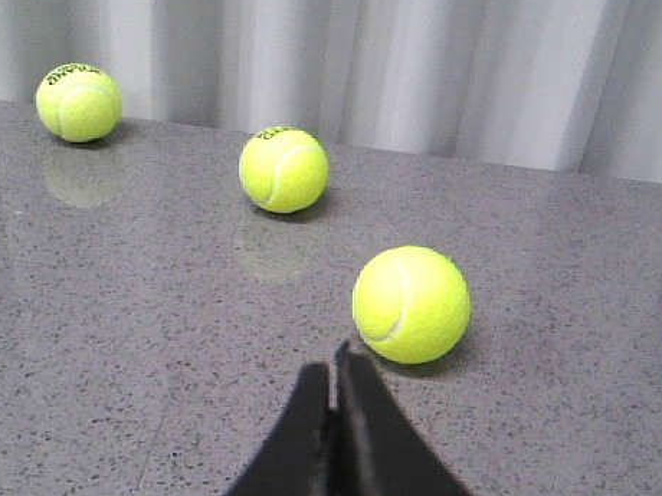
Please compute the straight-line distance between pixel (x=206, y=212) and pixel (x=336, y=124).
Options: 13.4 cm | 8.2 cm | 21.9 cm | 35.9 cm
21.9 cm
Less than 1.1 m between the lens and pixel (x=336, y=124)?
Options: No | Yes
Yes
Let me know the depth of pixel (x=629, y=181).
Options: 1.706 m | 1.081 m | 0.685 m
0.685 m
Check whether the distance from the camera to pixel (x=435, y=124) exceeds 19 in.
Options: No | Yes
Yes
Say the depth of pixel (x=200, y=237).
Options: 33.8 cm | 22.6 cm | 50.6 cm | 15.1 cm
50.6 cm
